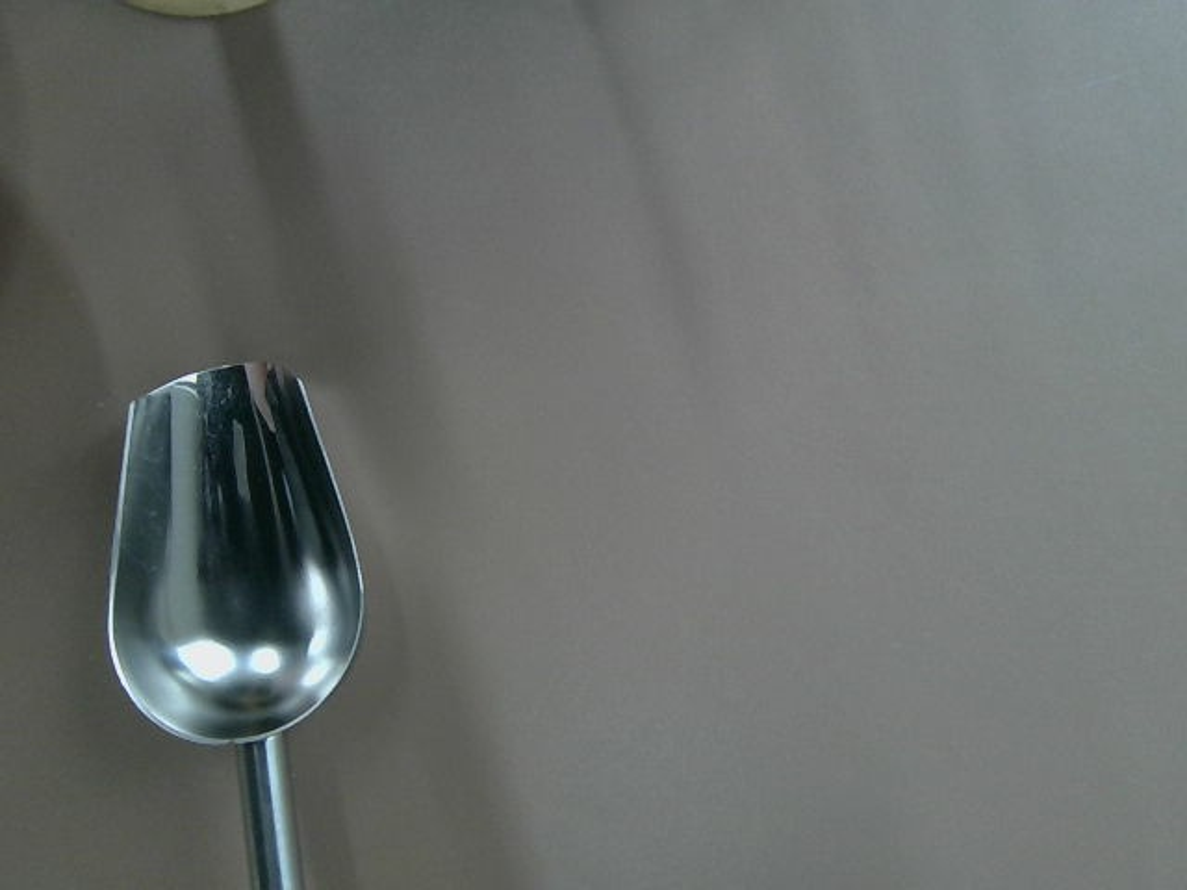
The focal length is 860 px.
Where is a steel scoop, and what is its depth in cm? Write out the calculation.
Position in the image: (236, 583)
Opposite edges: (111, 611), (358, 634)
Span in the image = sqrt((358 - 111)^2 + (634 - 611)^2) = 248 px
Physical span ≈ 9.6 cm
Distance from the camera = focal length * physical span / span in the image = 860 * 9.6 / 248 = 33.3 cm
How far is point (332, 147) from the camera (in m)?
0.363
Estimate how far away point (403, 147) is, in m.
0.363
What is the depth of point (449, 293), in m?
0.365
